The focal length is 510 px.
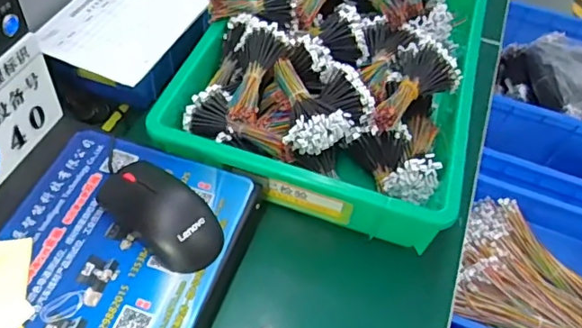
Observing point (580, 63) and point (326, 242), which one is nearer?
point (326, 242)

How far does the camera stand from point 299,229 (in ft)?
1.665

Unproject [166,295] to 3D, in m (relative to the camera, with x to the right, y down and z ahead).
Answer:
(-0.096, 0.100, 0.383)

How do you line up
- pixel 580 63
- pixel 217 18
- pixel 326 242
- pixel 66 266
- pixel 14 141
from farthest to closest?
pixel 580 63 → pixel 217 18 → pixel 326 242 → pixel 14 141 → pixel 66 266

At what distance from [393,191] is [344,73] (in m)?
0.127

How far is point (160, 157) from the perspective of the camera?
1.517 feet

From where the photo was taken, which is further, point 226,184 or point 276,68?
point 276,68

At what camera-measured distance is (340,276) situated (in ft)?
1.628

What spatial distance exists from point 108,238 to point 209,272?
0.090 meters

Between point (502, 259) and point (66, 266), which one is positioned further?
point (502, 259)

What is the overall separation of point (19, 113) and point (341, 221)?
0.307m

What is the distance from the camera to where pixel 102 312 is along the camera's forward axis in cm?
37.1

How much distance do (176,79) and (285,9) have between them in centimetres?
16.5

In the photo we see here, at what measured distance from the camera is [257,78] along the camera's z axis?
0.522 m

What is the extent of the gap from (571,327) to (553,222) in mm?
182

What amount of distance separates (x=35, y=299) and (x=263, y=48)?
32.1 cm

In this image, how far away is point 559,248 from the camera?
0.934m

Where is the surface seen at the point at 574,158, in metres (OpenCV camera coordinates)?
(0.591, -0.013, 1.129)

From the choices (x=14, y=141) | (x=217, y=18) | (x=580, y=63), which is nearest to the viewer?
(x=14, y=141)

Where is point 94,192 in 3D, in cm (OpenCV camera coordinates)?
(-17.4, 2.5, 43.4)

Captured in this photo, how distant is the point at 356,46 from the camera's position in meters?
0.576

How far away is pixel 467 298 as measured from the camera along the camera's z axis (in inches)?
32.62

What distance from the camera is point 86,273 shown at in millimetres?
388
